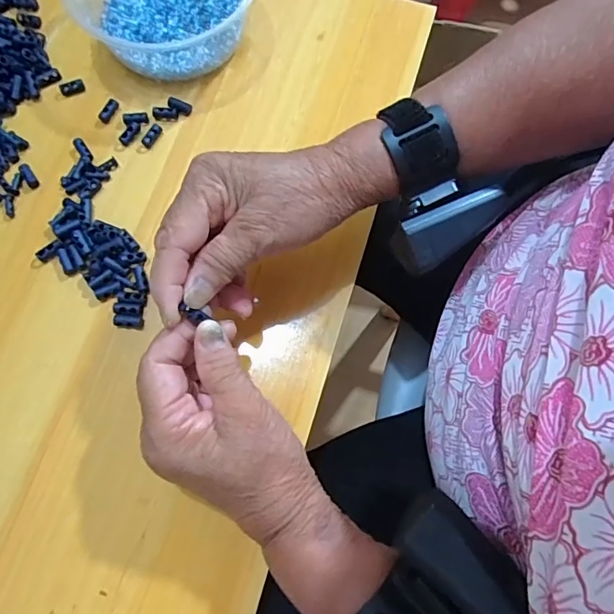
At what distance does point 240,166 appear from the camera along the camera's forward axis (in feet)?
0.826

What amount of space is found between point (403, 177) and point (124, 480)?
0.251 meters

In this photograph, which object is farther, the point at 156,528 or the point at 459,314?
the point at 459,314

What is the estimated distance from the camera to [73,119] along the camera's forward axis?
0.373 meters

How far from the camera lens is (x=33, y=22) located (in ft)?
1.296

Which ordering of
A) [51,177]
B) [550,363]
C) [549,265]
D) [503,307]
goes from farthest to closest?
[51,177] > [503,307] > [549,265] > [550,363]

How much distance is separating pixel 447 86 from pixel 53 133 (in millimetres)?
296

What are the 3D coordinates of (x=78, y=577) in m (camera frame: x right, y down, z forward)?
(-0.137, 0.162, 0.284)

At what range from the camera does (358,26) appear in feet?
1.324

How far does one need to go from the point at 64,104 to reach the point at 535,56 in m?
0.338

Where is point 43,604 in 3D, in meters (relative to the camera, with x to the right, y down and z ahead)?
(-0.157, 0.177, 0.282)

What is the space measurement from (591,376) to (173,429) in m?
0.188

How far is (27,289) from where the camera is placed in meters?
0.334

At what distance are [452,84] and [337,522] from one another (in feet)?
0.809

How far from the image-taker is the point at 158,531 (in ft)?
0.957

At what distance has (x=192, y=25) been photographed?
1.269ft

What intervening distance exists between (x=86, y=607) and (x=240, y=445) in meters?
0.153

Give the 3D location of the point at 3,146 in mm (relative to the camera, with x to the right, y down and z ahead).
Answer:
(-229, -121, 357)

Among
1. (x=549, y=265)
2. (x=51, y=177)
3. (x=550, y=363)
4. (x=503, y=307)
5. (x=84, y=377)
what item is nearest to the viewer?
(x=550, y=363)

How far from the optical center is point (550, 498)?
19.3cm

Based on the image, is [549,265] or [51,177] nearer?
[549,265]

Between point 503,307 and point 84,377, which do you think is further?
point 84,377

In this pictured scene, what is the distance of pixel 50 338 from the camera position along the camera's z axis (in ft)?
1.069
